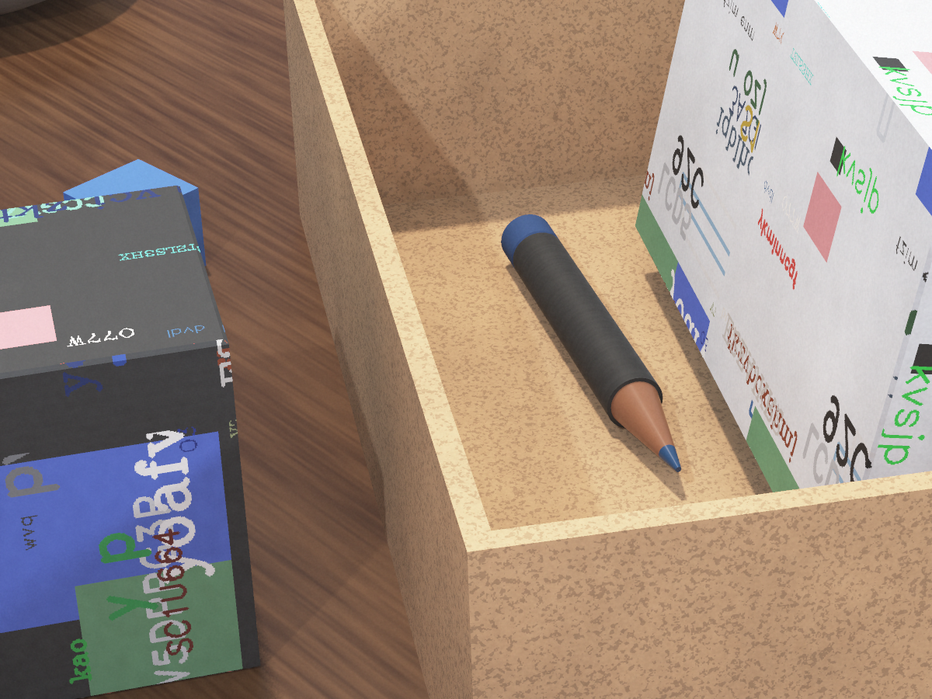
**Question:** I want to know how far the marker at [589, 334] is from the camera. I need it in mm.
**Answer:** 560

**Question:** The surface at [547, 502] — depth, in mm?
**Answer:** 525

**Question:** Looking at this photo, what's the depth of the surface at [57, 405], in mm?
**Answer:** 441

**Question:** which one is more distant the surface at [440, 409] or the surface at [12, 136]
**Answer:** surface at [12, 136]

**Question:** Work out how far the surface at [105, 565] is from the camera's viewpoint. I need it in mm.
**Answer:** 462

